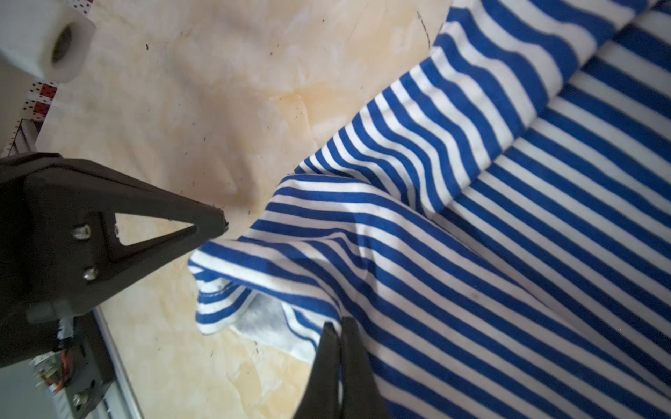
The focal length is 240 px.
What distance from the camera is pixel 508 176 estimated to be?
0.351 feet

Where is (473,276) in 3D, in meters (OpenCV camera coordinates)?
(0.060, 0.030, 0.105)

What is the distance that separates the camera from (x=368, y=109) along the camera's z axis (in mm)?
122

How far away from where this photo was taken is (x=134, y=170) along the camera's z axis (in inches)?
9.42

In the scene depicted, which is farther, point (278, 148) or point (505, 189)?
point (278, 148)

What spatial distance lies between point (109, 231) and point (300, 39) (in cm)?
16.6

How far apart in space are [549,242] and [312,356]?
0.422 ft

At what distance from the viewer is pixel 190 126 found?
8.24 inches

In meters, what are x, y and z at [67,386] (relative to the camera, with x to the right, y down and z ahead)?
(-0.276, 0.172, 0.238)

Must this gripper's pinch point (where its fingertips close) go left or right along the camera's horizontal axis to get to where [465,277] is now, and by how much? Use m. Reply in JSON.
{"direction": "right", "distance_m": 0.058}

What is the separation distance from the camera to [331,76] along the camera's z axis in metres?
0.156

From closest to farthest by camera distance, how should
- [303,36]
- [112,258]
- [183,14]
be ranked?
[112,258] < [303,36] < [183,14]

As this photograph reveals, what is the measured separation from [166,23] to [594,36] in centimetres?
32.3

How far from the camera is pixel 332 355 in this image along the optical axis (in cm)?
7.3

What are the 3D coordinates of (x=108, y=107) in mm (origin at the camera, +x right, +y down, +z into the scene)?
(-263, -104, 267)

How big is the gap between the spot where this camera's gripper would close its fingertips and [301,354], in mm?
56

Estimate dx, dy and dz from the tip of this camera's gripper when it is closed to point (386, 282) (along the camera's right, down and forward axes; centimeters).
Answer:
(2.3, -1.6, 1.7)

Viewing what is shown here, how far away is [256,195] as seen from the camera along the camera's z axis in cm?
17.5

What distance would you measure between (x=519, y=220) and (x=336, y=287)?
8.7 cm

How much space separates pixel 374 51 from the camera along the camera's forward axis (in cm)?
14.5

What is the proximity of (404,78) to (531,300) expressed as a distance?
109 mm

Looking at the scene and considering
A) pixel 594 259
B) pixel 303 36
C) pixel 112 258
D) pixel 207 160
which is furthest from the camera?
pixel 207 160

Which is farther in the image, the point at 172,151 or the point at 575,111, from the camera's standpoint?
the point at 172,151

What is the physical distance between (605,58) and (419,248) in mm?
102

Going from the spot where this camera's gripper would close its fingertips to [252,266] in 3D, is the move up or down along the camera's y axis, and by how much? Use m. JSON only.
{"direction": "up", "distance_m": 0.025}

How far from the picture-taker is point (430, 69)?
110mm
